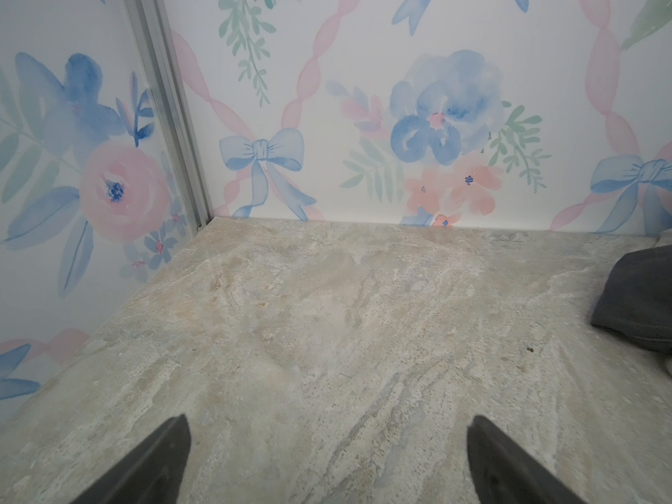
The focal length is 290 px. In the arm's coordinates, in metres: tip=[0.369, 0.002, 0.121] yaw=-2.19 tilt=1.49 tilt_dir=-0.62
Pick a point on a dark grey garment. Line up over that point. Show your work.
Dark grey garment: pixel (666, 288)
Going straight down, the gripper lands: below the picture
Error right in the picture ~ 0.306 m
Error up in the picture ~ 0.155 m
Picture right, in the arm's axes = (cos(yaw), sin(yaw)) = (cos(-2.19), sin(-2.19)) = (-0.580, -0.814)
Picture up, in the arm's axes = (-sin(yaw), cos(yaw)) = (0.814, -0.580)
Move = error right * picture right + error up * picture up = 0.306 * (-0.580, -0.814) + 0.155 * (0.814, -0.580) = (-0.051, -0.339) m
New position = tip + move = (0.369, 0.002) + (-0.051, -0.339) = (0.318, -0.337) m
Distance to move = sqrt((-0.051)**2 + (-0.339)**2) = 0.343 m
Lined up already (within 0.02 m)? 0.343 >= 0.02, so no
